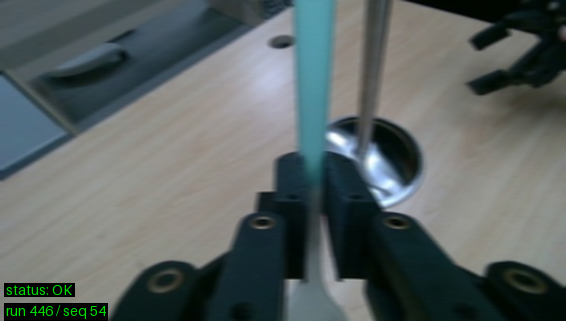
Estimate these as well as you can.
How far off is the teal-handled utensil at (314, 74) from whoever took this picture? 3.2 inches
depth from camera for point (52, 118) 48.8 inches
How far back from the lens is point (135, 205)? 14.6 inches
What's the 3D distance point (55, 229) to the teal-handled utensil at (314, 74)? 16.9 inches
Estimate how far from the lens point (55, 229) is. 14.5 inches
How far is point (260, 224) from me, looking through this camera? 2.8 inches
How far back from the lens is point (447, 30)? 19.8 inches
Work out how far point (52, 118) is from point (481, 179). 60.5 inches
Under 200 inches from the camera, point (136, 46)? yep
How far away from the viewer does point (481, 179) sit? 12.9 inches
